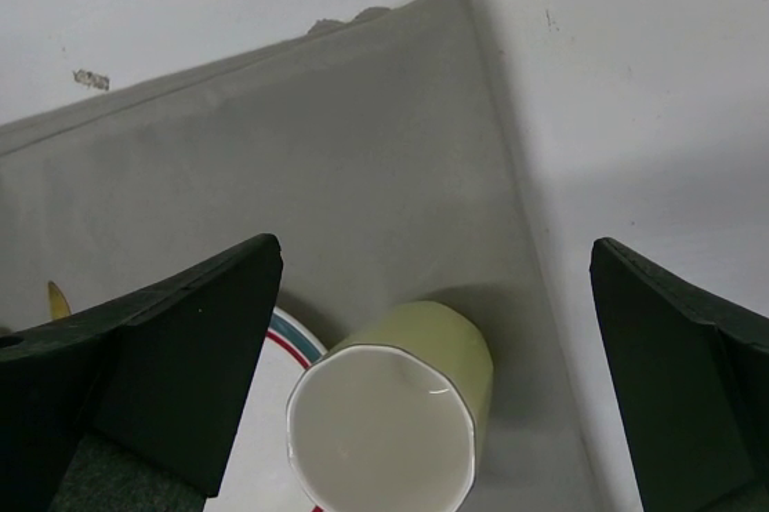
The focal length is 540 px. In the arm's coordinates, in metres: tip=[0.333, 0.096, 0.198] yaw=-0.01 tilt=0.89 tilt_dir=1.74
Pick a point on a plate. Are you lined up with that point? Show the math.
Plate: pixel (258, 486)
Spot straight below the gripper: (511, 213)
Gap right in the picture ≈ -0.163 m
Gap up in the picture ≈ -0.178 m
Picture right, in the arm's axes = (cos(yaw), sin(yaw)) = (cos(-0.01), sin(-0.01)) = (1.000, -0.010)
Picture up, in the arm's axes = (-sin(yaw), cos(yaw)) = (0.010, 1.000)
Move = gap right * picture right + gap up * picture up = -0.163 * (1.000, -0.010) + (-0.178) * (0.010, 1.000) = (-0.165, -0.176) m
Goal = tip + move = (0.333, 0.096) + (-0.165, -0.176) = (0.168, -0.080) m
Distance to move = sqrt((-0.165)^2 + (-0.176)^2) = 0.241 m
Lined up (within 0.02 m)? 0.241 >= 0.02, so no
